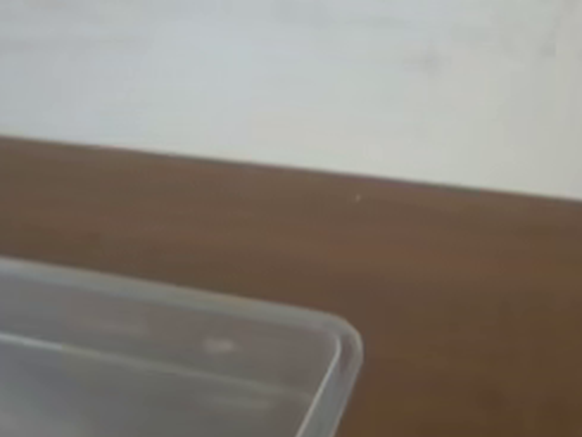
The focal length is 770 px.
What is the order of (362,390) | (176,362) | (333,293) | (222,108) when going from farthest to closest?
(222,108) → (333,293) → (362,390) → (176,362)

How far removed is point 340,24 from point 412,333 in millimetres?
271

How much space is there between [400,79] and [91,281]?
370mm

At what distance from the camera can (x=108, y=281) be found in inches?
11.71

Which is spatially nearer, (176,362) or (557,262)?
(176,362)

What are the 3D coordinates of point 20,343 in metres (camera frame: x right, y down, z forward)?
(-0.106, 0.050, 0.320)

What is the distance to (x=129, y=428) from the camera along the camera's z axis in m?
0.319

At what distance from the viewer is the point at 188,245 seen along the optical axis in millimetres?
538

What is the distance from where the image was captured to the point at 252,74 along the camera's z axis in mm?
637

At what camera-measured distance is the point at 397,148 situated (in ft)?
2.067

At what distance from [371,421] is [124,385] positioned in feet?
0.407

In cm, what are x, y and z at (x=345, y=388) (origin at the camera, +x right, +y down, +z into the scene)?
(1.8, 5.4, 24.2)

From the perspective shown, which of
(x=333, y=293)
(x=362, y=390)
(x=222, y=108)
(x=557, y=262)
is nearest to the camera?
(x=362, y=390)

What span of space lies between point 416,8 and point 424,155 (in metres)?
0.117

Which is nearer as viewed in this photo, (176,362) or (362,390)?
(176,362)

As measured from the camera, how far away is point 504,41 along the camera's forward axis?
571 millimetres

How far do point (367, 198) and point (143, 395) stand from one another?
334mm

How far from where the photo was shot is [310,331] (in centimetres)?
26.5

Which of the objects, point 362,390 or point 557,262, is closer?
point 362,390

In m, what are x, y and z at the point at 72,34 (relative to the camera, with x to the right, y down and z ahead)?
(-0.174, -0.148, 0.665)

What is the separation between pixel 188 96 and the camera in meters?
0.661

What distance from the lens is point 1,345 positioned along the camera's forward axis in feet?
1.065

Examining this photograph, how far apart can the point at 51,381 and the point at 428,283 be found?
0.816ft
